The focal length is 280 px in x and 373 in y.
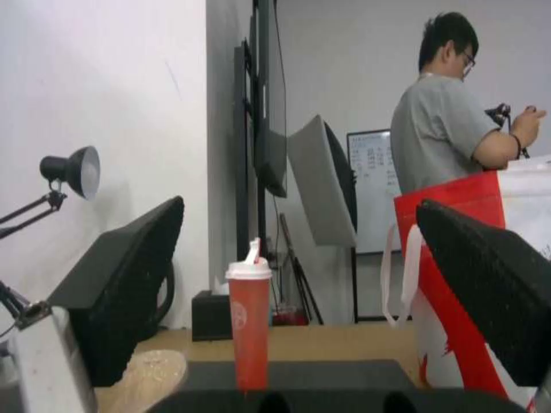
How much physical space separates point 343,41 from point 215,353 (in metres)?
3.14

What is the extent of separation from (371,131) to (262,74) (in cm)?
216.3

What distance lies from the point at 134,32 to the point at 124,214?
501 millimetres

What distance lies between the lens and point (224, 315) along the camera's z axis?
82.1 centimetres

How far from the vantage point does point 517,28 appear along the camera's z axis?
2.94m

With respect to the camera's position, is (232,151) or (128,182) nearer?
(128,182)

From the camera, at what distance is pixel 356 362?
64.1 cm

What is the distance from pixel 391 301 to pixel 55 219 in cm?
298.3

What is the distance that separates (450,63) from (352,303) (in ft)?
7.78

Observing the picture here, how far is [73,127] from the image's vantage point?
3.336 ft

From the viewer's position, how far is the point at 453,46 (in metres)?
1.19

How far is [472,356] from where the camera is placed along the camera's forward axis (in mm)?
376

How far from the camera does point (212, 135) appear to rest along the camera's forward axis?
1013 millimetres

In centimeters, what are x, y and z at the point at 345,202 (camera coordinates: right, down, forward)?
(45.1, -1.6, 182.4)

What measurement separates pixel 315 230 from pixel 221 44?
135.4 cm

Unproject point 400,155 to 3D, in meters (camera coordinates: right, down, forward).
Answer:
(0.554, -0.165, 1.232)

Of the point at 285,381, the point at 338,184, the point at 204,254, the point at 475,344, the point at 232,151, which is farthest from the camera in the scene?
the point at 338,184

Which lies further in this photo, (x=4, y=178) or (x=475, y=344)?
(x=4, y=178)

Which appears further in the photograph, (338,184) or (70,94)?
(338,184)

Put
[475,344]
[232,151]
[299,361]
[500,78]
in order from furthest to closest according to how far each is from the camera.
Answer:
[500,78] > [232,151] > [299,361] > [475,344]

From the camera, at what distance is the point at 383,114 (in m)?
3.07

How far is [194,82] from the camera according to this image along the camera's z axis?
0.98m

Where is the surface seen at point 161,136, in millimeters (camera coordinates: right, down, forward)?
(-407, -182, 983)
